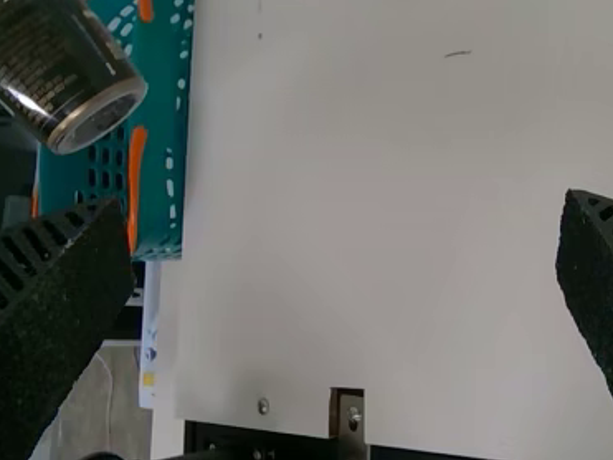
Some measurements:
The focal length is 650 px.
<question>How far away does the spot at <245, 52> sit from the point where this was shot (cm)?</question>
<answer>68.1</answer>
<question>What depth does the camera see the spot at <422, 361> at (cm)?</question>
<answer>46.0</answer>
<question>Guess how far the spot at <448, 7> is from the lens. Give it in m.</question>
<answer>0.479</answer>
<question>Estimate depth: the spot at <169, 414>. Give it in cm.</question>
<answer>82.0</answer>
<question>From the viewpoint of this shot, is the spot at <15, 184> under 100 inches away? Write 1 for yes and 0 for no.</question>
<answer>1</answer>
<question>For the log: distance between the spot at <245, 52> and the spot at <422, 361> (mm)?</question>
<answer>384</answer>
